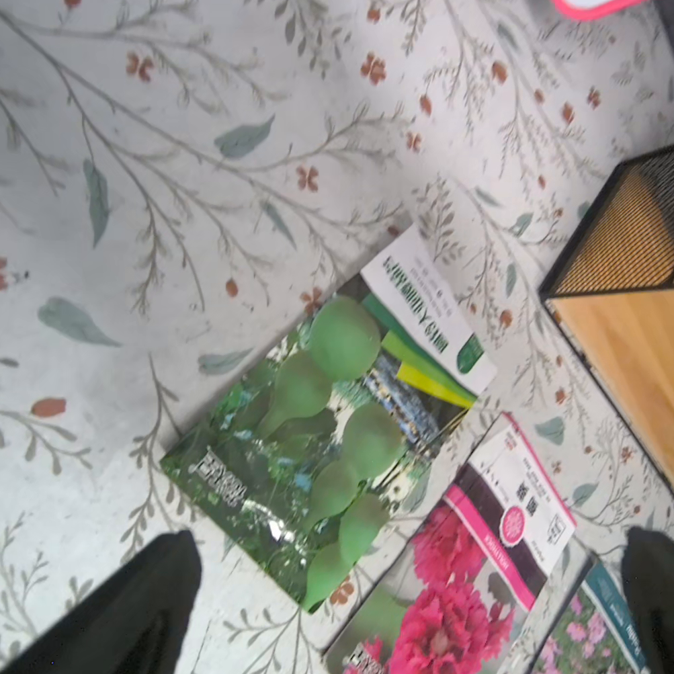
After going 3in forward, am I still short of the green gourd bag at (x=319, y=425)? yes
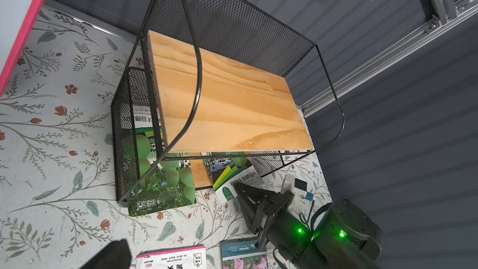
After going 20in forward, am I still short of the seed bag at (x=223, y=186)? no
